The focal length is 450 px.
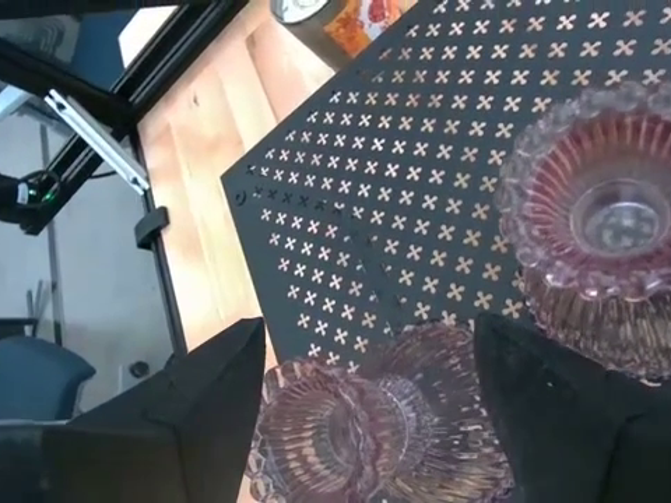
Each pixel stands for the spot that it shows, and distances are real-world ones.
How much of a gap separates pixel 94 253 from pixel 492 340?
2.358 m

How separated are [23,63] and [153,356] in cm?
143.9

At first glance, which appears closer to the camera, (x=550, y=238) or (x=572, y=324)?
(x=550, y=238)

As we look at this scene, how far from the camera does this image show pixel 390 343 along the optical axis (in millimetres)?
189

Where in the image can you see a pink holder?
(362,425)

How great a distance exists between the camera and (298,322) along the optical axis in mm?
222

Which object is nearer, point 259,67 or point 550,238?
point 550,238

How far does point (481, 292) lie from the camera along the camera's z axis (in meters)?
0.176

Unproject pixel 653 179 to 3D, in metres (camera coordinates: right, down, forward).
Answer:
(0.059, -0.013, 0.084)

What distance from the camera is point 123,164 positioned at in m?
0.551

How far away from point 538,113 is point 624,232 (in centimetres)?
10.8

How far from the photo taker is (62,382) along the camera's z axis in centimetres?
111.8

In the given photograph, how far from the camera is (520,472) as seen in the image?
0.281 feet

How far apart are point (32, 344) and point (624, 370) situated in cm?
146.9

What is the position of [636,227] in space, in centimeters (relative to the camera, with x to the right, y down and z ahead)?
(5.5, -0.4, 8.3)

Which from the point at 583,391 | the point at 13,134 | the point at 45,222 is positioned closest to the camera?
the point at 583,391

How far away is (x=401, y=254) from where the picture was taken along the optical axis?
0.649 feet

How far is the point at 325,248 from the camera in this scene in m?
0.222
